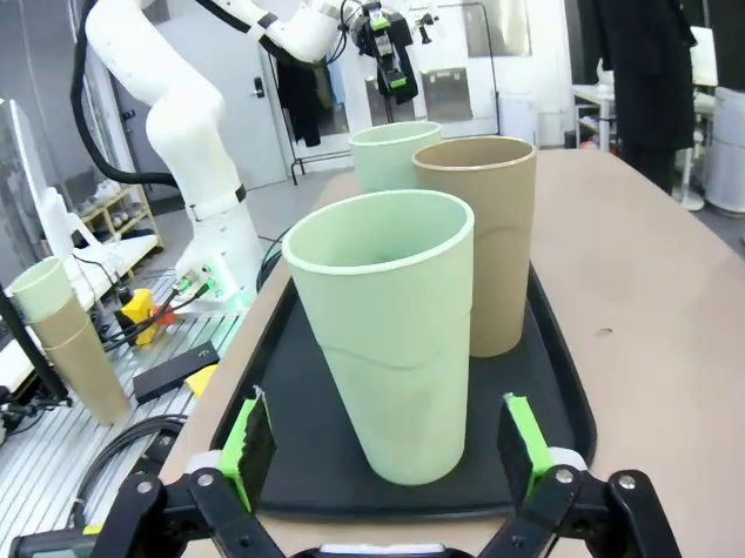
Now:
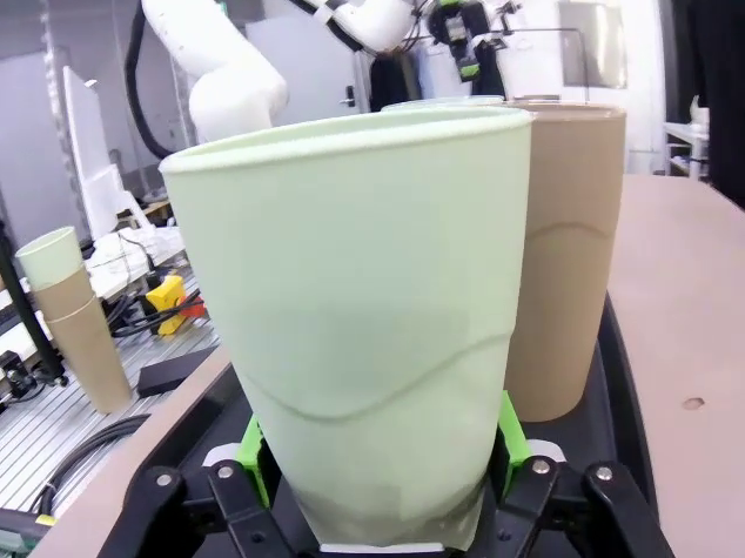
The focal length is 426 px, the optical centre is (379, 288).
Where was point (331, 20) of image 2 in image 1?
[264, 37]
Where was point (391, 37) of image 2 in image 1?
[321, 50]
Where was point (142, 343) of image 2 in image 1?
[123, 355]
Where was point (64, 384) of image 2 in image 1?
[69, 405]
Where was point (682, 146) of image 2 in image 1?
[590, 106]
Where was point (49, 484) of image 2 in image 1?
[77, 500]
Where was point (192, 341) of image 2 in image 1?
[170, 347]
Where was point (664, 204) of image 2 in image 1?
[571, 178]
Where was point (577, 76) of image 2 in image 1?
[482, 48]
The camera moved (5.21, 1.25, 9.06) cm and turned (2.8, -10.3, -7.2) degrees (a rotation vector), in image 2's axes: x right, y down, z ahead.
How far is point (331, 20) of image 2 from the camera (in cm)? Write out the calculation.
In image 1: (264, 37)
Lens distortion: too large to triangulate
Estimated depth ≈ 62.6 cm
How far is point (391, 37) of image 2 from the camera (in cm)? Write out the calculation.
In image 1: (321, 50)
Lens distortion: too large to triangulate
Estimated depth ≈ 62.6 cm
